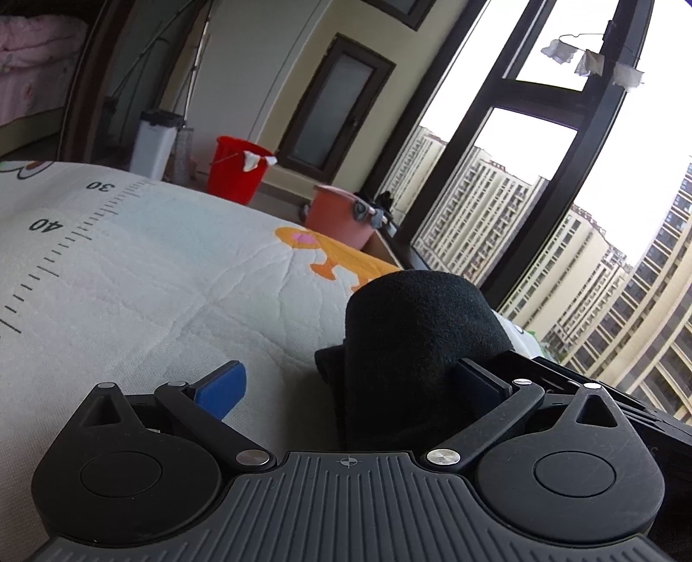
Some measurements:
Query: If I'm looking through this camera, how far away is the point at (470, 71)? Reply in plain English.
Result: About 1.586 m from the camera.
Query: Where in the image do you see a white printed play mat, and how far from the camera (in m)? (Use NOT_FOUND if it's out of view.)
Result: (152, 281), 0.201 m
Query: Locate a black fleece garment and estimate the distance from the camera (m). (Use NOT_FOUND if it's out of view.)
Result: (415, 342), 0.145 m
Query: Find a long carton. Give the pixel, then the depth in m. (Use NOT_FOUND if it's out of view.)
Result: NOT_FOUND
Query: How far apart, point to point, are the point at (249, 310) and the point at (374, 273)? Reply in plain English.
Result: Looks like 0.207 m.
